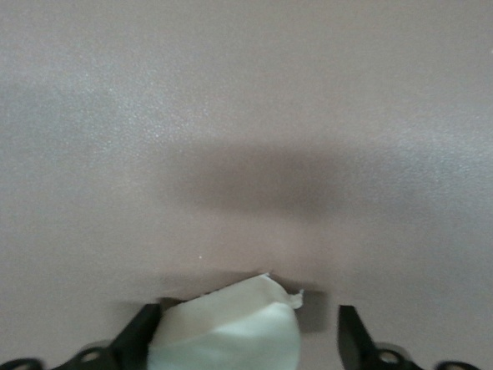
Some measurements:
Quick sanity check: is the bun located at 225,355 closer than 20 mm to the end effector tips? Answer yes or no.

no

